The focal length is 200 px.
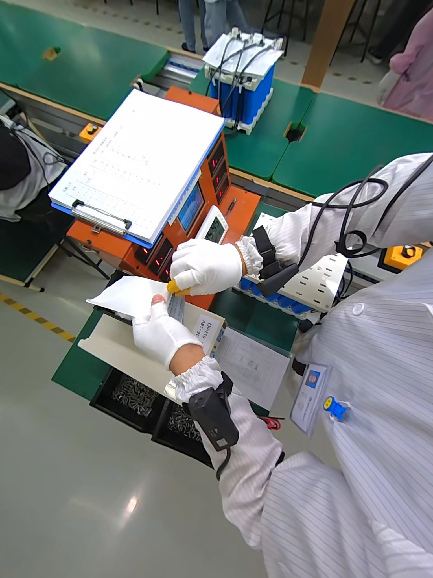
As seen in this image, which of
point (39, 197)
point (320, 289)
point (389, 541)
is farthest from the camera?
point (39, 197)

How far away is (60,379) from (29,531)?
148.3cm

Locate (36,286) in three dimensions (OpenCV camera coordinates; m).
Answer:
(-1.282, -0.021, 1.433)

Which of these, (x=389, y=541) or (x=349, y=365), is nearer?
(x=389, y=541)

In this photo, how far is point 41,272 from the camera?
145.0 cm

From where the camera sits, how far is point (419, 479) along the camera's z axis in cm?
14.2

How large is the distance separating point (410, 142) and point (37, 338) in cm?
227.9

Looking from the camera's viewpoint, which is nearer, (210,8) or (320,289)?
(320,289)

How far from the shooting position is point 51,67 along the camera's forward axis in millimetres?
1293

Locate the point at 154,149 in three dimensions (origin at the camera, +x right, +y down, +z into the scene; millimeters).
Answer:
(-119, -268, 388)

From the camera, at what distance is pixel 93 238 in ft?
1.150

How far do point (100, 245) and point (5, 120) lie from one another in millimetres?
1017

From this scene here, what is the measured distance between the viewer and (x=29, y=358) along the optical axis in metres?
1.317

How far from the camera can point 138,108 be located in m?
0.415

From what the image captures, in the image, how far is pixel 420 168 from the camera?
241 millimetres

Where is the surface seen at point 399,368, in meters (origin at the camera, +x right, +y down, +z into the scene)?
(0.178, 0.077, 0.195)

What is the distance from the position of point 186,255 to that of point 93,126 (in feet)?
2.857

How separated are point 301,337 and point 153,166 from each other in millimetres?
565

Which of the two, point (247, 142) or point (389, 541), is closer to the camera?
point (389, 541)

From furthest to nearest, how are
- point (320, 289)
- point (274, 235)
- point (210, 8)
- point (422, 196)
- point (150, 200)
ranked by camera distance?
1. point (210, 8)
2. point (320, 289)
3. point (150, 200)
4. point (274, 235)
5. point (422, 196)

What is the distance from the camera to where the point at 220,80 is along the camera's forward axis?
646mm

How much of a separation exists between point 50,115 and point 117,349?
3.757ft

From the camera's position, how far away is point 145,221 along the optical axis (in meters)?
0.346
